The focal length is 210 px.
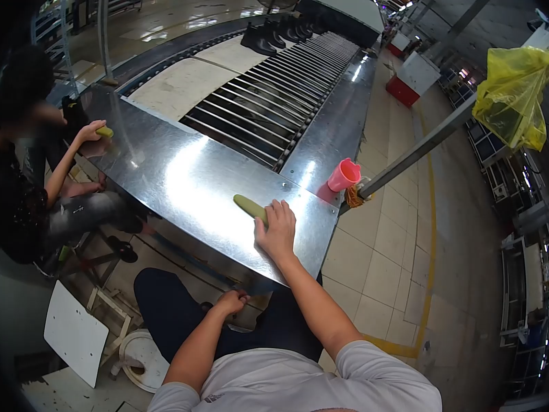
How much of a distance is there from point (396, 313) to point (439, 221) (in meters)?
1.381

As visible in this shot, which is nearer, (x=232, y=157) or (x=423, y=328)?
(x=232, y=157)

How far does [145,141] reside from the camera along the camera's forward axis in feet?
1.898

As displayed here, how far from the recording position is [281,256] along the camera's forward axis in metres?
0.489

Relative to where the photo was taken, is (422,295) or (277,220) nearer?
(277,220)

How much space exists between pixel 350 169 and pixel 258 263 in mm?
400

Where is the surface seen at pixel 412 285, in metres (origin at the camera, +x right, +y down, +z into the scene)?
(1.285, 0.742, 1.557)

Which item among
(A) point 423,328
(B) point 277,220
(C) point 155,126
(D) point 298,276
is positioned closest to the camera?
(D) point 298,276

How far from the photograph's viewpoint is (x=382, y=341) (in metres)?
1.236

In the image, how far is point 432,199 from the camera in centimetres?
213.9

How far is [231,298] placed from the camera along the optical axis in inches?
21.98

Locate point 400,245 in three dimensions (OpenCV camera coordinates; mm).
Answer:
(1168, 366, 1679)

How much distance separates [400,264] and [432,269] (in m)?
0.539

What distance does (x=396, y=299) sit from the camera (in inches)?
57.34

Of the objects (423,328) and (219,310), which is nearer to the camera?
(219,310)

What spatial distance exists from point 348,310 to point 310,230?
1.072 m

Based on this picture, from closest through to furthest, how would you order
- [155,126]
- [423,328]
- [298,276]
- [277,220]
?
[298,276] < [277,220] < [155,126] < [423,328]

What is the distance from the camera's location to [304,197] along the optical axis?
2.130 ft

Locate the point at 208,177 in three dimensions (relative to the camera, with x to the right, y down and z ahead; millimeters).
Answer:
(-193, -82, 592)

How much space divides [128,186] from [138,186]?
3.8cm

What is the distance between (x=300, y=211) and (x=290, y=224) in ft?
0.343

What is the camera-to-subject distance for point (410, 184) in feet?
6.827

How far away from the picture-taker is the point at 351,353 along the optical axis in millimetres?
296
